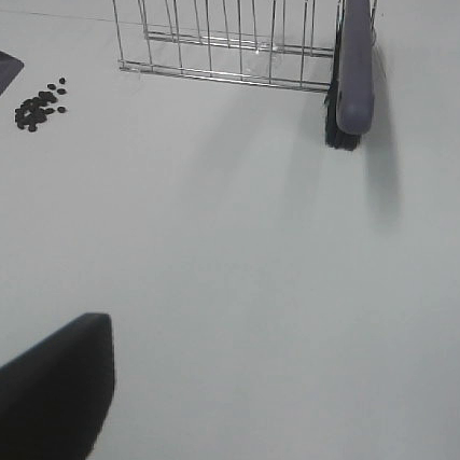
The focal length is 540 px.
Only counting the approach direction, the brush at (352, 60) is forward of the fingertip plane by 36.2 centimetres.
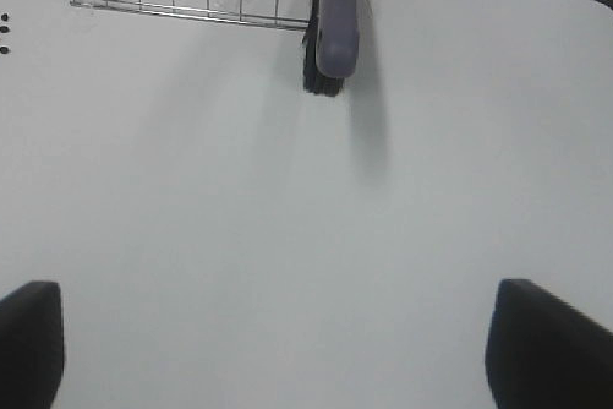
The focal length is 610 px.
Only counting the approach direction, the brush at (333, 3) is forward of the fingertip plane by 34.8 centimetres.
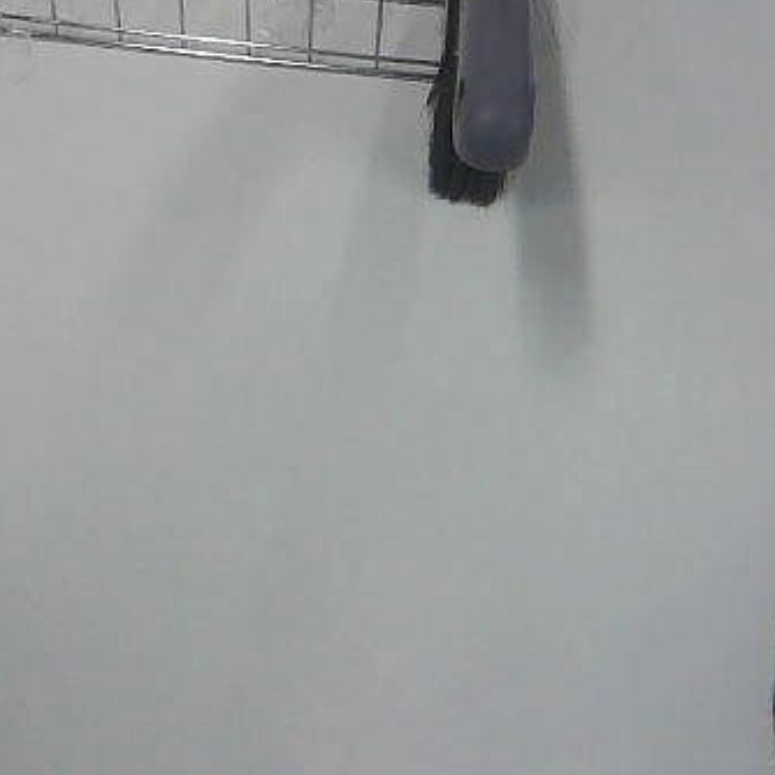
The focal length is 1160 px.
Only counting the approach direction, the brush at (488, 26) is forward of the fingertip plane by 34.7 centimetres.
